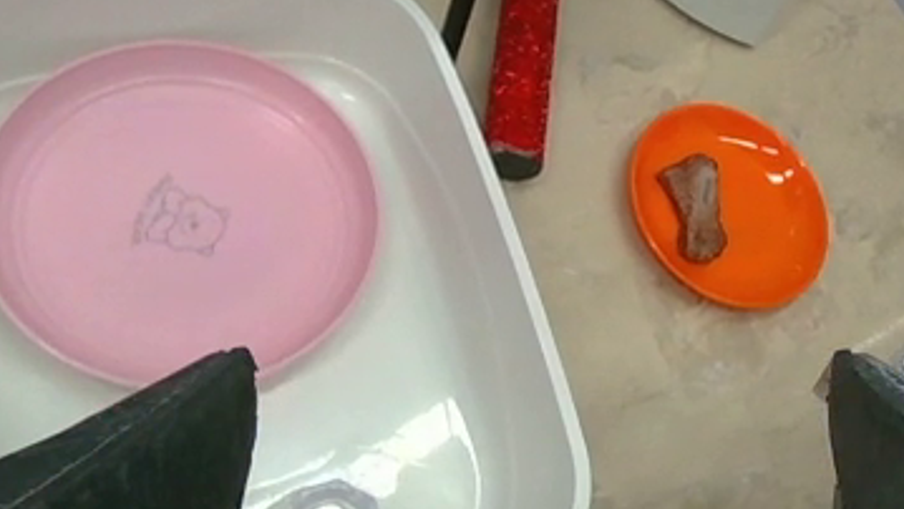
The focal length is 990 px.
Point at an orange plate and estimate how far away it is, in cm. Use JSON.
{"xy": [774, 215], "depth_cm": 68.8}
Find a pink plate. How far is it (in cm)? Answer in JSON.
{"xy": [177, 200], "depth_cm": 53.1}
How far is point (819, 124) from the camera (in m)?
0.755
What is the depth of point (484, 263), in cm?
53.1
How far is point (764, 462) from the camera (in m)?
0.605
